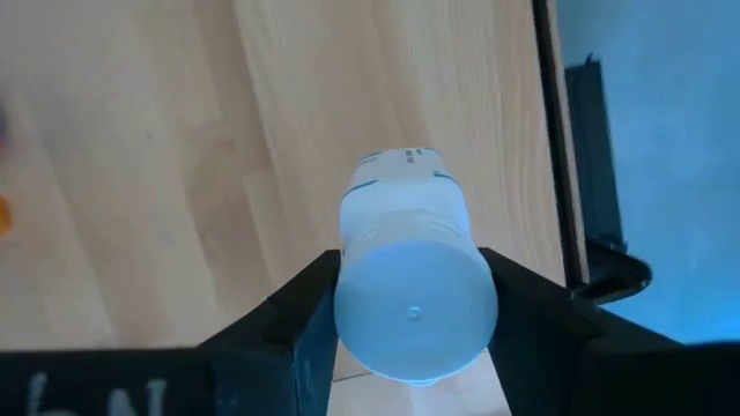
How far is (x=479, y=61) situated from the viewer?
9.72 inches

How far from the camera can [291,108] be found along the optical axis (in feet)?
0.785

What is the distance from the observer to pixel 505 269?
0.292ft

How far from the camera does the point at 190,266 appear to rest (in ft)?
0.964

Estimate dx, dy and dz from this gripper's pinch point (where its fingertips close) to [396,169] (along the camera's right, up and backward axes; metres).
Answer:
(-0.001, 0.030, -0.005)

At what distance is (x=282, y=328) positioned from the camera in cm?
6.2

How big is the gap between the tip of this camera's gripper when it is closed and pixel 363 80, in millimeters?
165

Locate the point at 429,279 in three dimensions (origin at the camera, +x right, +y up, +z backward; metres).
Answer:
(0.014, -0.015, -0.080)

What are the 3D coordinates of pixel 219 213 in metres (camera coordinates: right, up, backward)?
(-0.115, -0.005, -0.290)

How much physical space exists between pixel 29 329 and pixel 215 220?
0.567ft

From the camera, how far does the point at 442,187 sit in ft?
0.335

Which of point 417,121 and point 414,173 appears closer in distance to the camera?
point 414,173

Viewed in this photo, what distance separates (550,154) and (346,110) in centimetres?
14.6

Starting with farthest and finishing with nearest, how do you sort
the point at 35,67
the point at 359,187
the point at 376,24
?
the point at 35,67, the point at 376,24, the point at 359,187

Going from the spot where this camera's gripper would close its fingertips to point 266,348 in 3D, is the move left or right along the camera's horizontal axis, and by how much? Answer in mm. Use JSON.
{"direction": "left", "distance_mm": 25}

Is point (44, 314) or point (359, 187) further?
point (44, 314)

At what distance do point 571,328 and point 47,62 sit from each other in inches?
14.13

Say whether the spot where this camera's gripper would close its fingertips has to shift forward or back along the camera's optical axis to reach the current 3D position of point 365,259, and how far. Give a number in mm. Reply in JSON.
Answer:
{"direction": "back", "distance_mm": 29}

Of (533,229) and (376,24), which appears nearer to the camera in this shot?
(376,24)

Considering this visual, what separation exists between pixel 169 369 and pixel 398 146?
23.2cm

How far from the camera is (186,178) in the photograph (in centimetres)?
28.5

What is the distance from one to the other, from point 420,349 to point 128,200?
0.926 ft

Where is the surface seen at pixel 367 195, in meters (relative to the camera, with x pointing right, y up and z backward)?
(0.000, 0.003, -0.102)

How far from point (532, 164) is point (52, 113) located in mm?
353

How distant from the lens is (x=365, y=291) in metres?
0.081

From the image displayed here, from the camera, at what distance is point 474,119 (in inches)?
10.11

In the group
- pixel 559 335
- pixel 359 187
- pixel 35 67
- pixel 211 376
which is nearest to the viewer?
pixel 211 376
